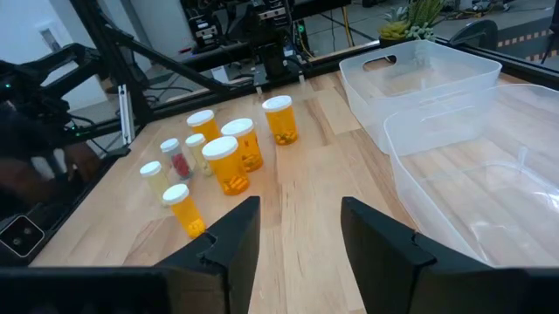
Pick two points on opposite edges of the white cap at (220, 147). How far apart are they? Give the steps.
Physical size ≈ 4.3 cm
Edges: (204, 155), (236, 141)
Size in the image = √((236 - 204)² + (155 - 141)²) = 35 px
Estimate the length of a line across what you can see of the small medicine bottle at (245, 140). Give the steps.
Physical size ≈ 7.4 cm
Edges: (233, 120), (261, 164)
Size in the image = √((261 - 233)² + (164 - 120)²) = 52 px
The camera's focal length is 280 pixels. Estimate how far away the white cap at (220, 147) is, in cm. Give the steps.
Distance from the camera = focal length · physical size / size in the image = 280 · 4.3 / 35 = 34.4 cm
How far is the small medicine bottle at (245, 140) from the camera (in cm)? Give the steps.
Distance from the camera = focal length · physical size / size in the image = 280 · 7.4 / 52 = 39.8 cm
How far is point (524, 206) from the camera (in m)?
0.245
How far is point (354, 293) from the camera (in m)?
0.223
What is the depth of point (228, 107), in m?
0.668
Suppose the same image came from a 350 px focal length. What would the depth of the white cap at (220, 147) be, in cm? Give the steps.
Distance from the camera = focal length · physical size / size in the image = 350 · 4.3 / 35 = 43.0 cm
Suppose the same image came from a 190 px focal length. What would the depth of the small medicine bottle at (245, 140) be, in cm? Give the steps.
Distance from the camera = focal length · physical size / size in the image = 190 · 7.4 / 52 = 27.0 cm
